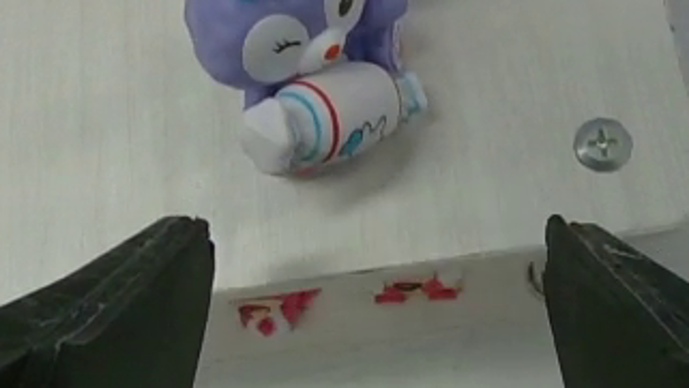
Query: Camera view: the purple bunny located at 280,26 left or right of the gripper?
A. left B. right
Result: A
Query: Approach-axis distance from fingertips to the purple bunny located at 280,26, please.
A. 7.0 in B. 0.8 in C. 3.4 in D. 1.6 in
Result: B
